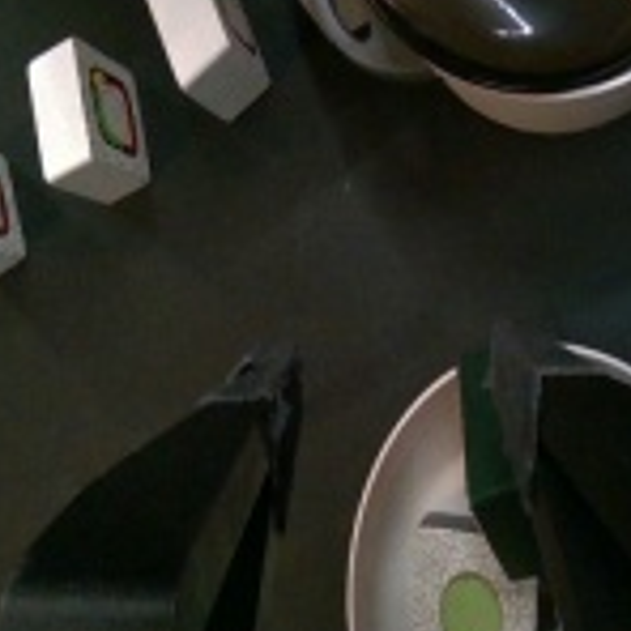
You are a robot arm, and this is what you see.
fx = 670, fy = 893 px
Input: Compute the depth of the bowl at x=394, y=560 in camera coordinates. Answer in cm. Return JSON.
Output: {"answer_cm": 20.7}
Input: What is the Euclidean distance between point x=292, y=620 and the bowl at x=394, y=560? Answer in cm. Return JSON.
Output: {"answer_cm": 5.2}
Input: I need the actual distance from point x=407, y=253 to point x=202, y=78, not the on-screen one. Answer in cm. Return JSON.
Output: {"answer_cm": 8.1}
Input: Which of point x=466, y=49 and point x=202, y=78 is at the front, depth-wise? Return JSON.
Output: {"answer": "point x=466, y=49"}
Input: depth from camera for point x=407, y=253
Answer in cm. Return JSON.
Output: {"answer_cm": 23.0}
Input: the depth at point x=223, y=313? Answer in cm. Return JSON.
Output: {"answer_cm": 25.4}
Input: From where this photo was taken, how far away is point x=300, y=147? Answer in cm. Return JSON.
Output: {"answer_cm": 24.5}
Input: Work out how far point x=599, y=19 is from the camera's viewpoint. Answer in cm. Return JSON.
Output: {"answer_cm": 14.8}
